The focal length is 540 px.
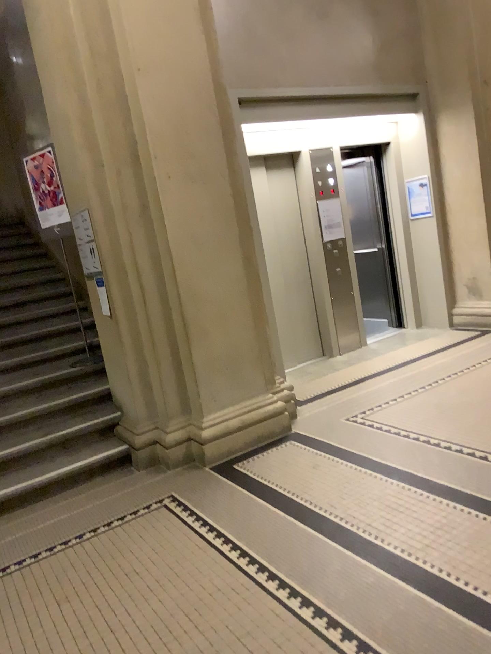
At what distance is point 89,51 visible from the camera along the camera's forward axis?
11.1ft

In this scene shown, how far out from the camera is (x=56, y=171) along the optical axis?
418 cm

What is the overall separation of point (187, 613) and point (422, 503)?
1.23 m

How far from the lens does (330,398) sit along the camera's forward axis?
4.38m

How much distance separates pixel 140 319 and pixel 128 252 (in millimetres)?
456

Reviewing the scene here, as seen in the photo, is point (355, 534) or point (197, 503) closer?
point (355, 534)

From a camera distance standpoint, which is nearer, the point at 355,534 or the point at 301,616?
the point at 301,616

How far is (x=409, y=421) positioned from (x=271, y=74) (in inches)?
129

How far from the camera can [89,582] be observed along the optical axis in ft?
8.15

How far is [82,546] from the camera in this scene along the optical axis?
2.81 metres

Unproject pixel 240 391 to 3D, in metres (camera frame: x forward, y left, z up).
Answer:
(3.87, 0.03, -0.51)

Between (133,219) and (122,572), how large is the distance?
7.02 ft

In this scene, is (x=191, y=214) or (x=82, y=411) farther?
(x=82, y=411)

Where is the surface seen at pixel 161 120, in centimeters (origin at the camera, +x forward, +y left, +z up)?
(345, 53, 127)

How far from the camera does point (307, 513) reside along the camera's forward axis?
2730 mm

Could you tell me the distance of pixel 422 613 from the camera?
1934mm

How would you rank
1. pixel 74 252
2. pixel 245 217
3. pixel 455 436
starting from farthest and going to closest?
pixel 74 252, pixel 245 217, pixel 455 436

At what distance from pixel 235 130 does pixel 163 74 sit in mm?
668

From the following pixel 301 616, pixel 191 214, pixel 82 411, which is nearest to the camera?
pixel 301 616

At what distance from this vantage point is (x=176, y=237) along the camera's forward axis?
11.6 ft

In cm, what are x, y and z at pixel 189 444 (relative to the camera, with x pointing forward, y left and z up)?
(371, 38, -85)

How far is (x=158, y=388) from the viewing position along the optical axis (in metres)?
3.81

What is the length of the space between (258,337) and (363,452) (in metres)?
1.12
